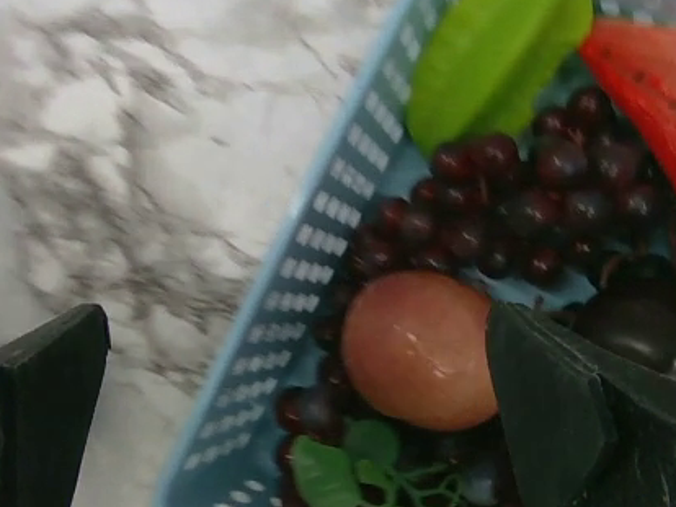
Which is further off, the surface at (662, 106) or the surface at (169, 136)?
The surface at (169, 136).
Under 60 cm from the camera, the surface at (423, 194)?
Yep.
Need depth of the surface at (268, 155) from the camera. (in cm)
34.2 cm.
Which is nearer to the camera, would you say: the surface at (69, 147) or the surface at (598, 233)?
The surface at (598, 233).
